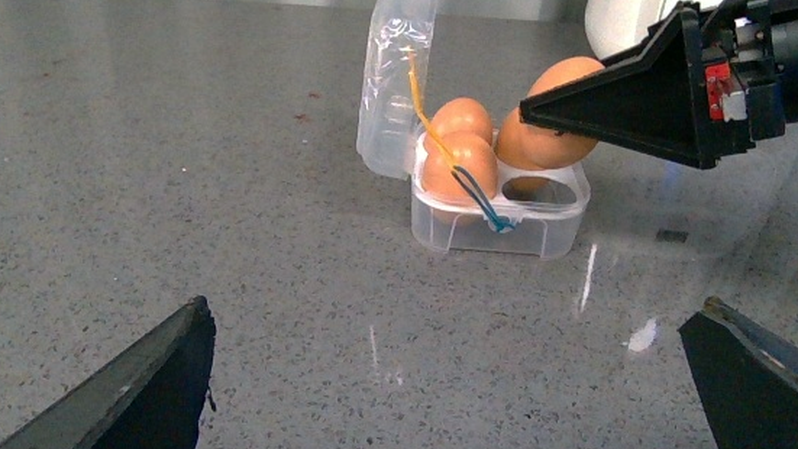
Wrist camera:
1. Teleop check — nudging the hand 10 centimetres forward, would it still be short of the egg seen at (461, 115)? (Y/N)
Y.
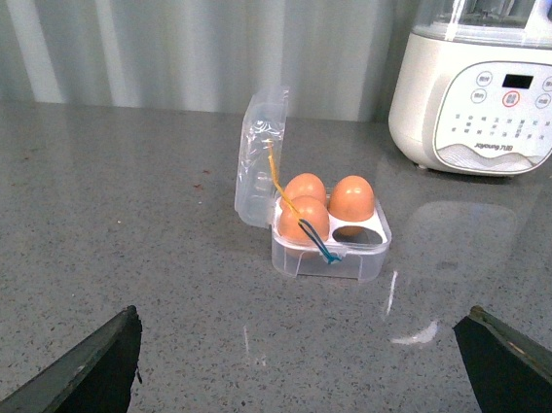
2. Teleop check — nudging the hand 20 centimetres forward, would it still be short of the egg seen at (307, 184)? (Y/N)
Y.
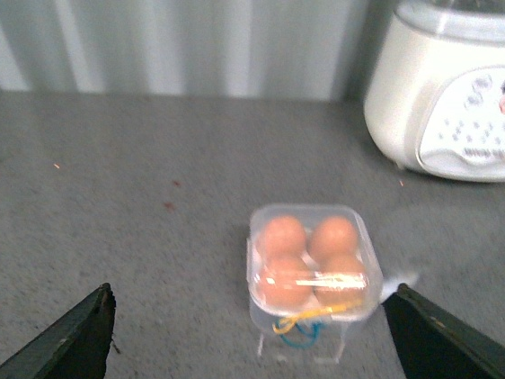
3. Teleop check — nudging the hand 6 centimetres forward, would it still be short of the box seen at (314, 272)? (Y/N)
Y.
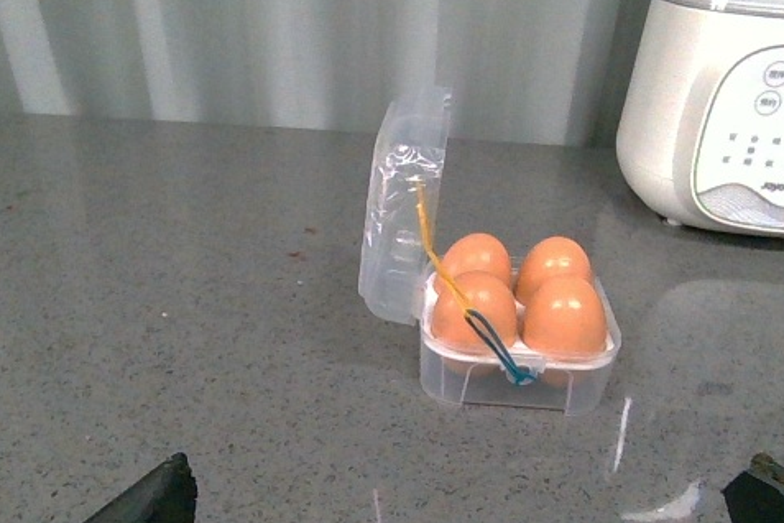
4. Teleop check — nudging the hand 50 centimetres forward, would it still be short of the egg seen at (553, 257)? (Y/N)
N.
